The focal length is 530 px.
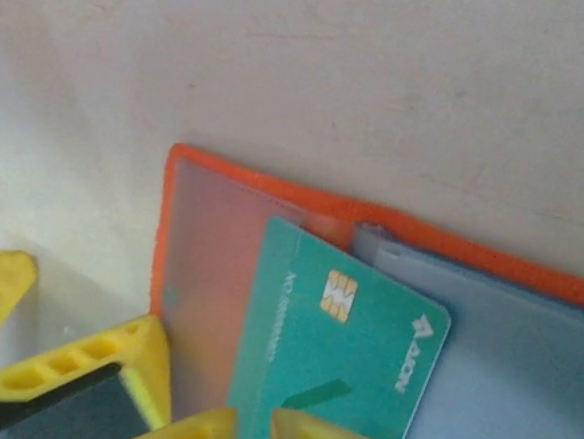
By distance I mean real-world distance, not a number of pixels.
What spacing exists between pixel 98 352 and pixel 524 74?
132 millimetres

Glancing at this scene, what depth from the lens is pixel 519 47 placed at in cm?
10.9

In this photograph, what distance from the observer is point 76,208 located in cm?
20.8

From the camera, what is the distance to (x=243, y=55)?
14.9cm

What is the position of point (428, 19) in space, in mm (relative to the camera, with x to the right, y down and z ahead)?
(29, -43, 119)

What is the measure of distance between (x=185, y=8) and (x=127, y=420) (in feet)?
0.400

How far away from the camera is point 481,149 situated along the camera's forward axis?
0.379ft

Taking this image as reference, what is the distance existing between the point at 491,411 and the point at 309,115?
8.2cm

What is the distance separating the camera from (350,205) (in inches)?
5.28

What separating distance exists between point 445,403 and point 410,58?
0.255ft

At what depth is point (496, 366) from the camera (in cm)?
11.2

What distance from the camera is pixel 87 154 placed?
7.85 inches

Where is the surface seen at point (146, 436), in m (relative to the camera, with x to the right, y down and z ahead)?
(-0.022, 0.033, 0.076)

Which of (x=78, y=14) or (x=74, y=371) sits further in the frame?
(x=78, y=14)

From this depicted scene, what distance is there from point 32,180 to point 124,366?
0.415ft

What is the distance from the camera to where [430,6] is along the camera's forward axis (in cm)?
11.8

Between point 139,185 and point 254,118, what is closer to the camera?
point 254,118

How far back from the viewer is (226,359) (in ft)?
0.540

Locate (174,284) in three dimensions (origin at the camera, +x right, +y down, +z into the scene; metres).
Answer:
(-0.040, 0.022, 0.176)

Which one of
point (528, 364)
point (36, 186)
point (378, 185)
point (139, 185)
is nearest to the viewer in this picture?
point (528, 364)

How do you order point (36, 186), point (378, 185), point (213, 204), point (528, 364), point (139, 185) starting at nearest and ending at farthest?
point (528, 364) < point (378, 185) < point (213, 204) < point (139, 185) < point (36, 186)

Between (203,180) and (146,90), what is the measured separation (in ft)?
0.131

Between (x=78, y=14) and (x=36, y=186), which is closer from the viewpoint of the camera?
(x=78, y=14)
